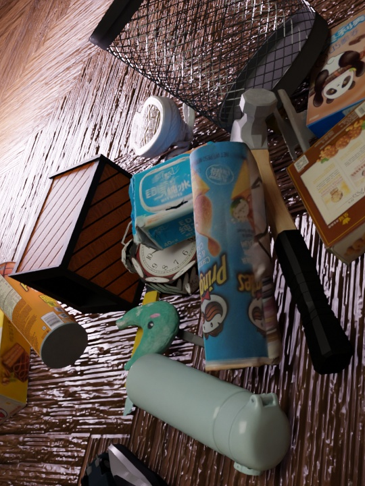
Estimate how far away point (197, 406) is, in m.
0.60
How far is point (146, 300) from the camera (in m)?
0.79
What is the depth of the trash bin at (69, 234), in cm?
90.0
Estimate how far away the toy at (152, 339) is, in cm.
76.4
